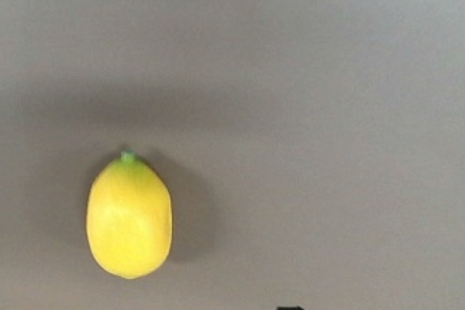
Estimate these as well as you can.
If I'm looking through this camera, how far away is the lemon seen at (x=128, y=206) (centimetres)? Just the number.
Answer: 37.8
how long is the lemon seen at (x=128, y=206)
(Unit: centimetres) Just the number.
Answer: 9.3
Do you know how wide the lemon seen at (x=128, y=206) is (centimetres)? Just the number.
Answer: 6.0
